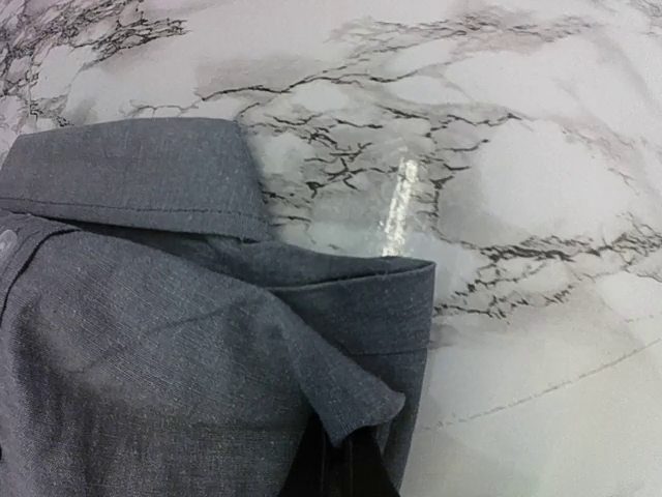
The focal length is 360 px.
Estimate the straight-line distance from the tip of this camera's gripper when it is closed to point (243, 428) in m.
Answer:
0.026

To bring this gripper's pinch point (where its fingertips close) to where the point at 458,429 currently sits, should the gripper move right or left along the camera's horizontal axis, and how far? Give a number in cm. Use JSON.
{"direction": "right", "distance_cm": 4.2}

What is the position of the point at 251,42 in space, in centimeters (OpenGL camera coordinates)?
(-3.0, 8.6, -13.3)

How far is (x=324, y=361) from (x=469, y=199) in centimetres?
6.8

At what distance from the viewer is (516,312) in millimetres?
101

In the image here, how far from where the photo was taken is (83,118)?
14.5 centimetres

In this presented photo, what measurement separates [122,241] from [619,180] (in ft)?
0.590

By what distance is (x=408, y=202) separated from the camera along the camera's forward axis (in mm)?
112

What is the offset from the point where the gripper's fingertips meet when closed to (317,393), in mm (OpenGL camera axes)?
(-3, 15, 9)

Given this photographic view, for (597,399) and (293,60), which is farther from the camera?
(293,60)

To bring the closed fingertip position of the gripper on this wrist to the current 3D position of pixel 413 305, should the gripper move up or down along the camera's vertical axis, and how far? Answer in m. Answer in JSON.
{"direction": "up", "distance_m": 0.035}

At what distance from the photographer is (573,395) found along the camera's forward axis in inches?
3.64

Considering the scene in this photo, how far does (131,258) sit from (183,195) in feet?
0.088

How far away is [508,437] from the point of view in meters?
0.094

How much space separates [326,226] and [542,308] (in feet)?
0.251

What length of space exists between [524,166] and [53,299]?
173 mm

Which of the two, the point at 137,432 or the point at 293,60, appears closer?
the point at 137,432

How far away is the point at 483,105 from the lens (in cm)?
11.3

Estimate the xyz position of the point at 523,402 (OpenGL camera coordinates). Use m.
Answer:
(0.065, -0.051, -0.096)

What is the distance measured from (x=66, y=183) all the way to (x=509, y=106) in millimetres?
176

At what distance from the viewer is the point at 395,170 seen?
0.115 meters

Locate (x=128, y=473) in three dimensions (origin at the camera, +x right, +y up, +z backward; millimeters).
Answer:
(-67, -78, -93)

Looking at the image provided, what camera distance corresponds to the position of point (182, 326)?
0.100 meters

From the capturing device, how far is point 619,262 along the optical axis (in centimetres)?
9.6
